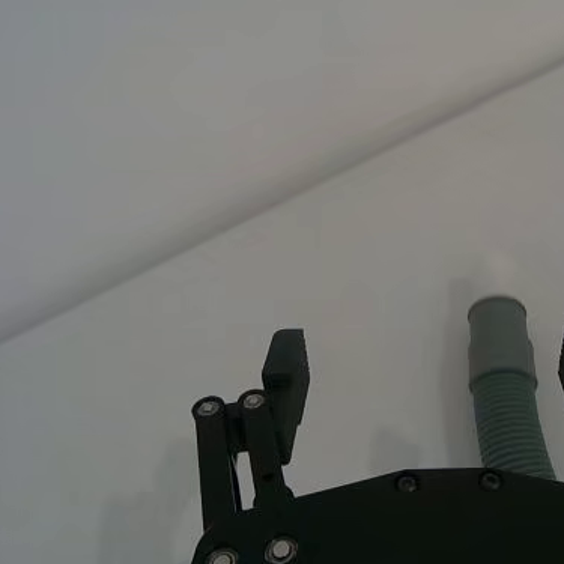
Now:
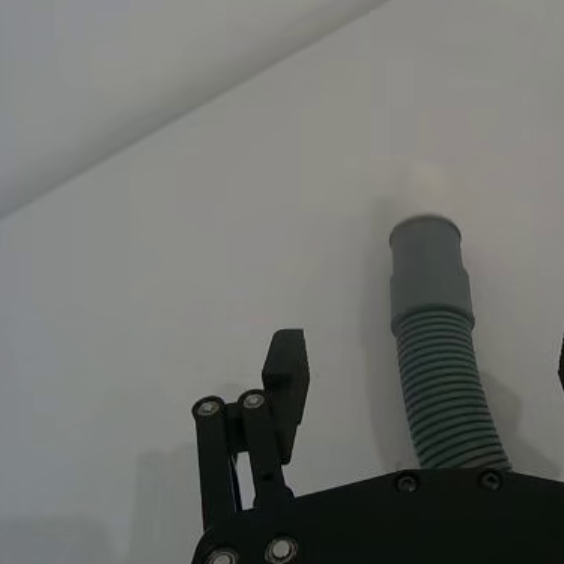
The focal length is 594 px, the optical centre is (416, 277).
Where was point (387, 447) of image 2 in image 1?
hidden
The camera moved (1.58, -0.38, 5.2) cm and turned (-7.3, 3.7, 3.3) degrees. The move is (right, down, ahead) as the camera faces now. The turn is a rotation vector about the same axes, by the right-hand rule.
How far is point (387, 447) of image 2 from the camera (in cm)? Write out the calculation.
Same point in image 1: hidden, so can't triangulate
Estimated depth ≈ 19.2 cm
